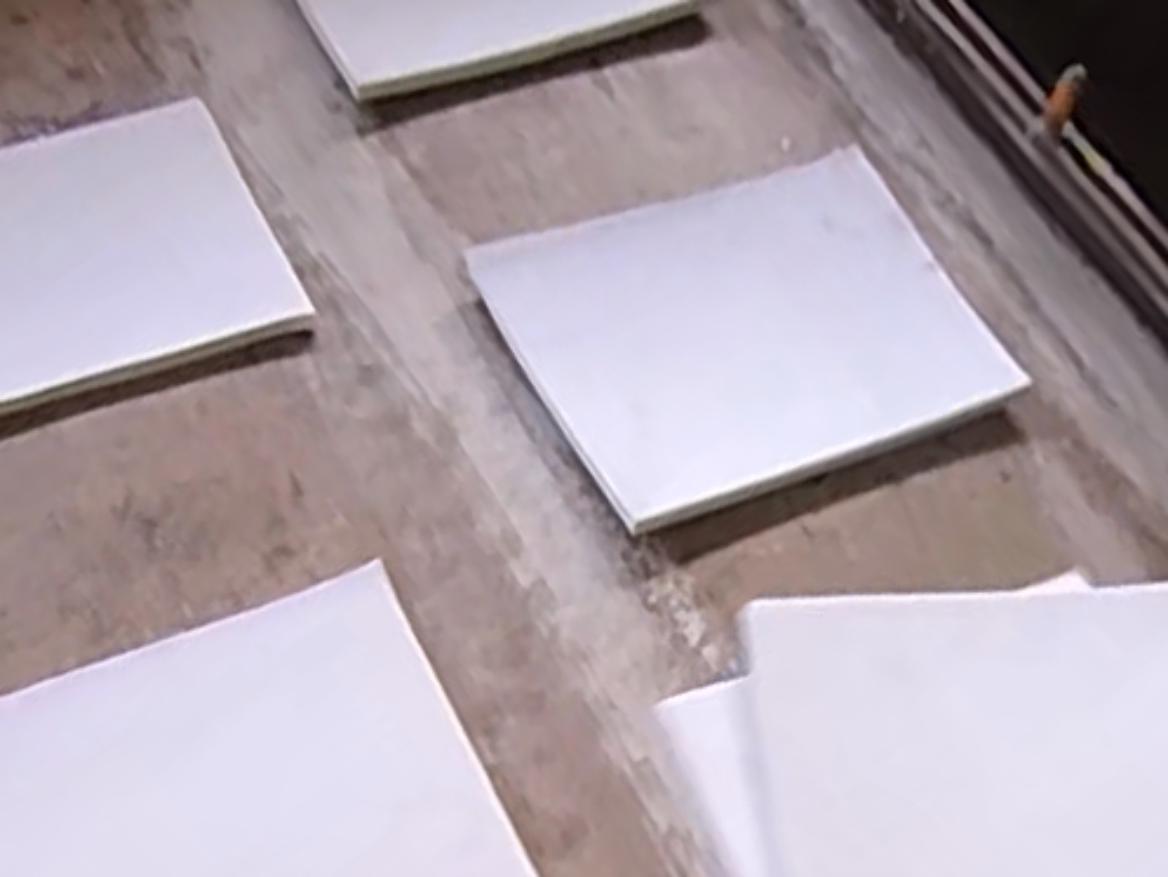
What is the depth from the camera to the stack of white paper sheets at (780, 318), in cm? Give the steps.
Opposite edges: (466, 253), (1028, 383)
True size across the line of sight: about 34.2 cm
Size in pixels = sqrt((1028 - 466)^2 + (383 - 253)^2) = 577 px
Focal length: about 1440 px
Distance = focal length * true size / size in pixels = 1440 * 34.2 / 577 = 85.4 cm
